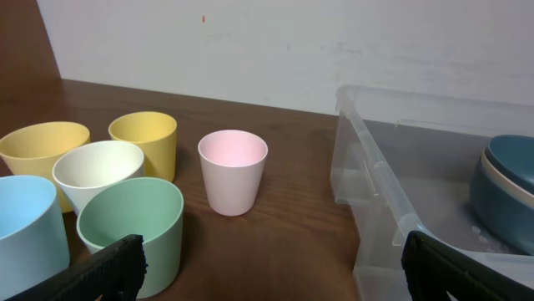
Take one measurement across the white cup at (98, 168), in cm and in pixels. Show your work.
Actual size ≈ 7.9 cm
Opposite edges: (62, 190), (136, 145)
Apparent size = √((136 - 62)² + (190 - 145)²) = 87 px
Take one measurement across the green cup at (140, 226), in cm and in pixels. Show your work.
Actual size ≈ 9.1 cm
Opposite edges: (103, 191), (179, 262)
Apparent size = √((179 - 103)² + (262 - 191)²) = 104 px
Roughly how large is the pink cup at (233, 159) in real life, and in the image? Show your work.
Actual size ≈ 10.3 cm
Opposite edges: (233, 130), (233, 215)
Apparent size = 215 - 130 = 85 px
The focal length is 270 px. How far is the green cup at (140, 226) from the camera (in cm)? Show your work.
Depth = focal length · actual size / apparent size = 270 · 9.1 / 104 = 23.6 cm
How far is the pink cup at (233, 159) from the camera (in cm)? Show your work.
Depth = focal length · actual size / apparent size = 270 · 10.3 / 85 = 32.7 cm
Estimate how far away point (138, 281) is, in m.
0.09
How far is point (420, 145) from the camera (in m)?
0.39
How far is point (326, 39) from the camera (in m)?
0.53
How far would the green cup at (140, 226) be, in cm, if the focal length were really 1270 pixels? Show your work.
Depth = focal length · actual size / apparent size = 1270 · 9.1 / 104 = 111.1 cm
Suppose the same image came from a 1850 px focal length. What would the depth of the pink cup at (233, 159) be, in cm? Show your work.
Depth = focal length · actual size / apparent size = 1850 · 10.3 / 85 = 224.2 cm
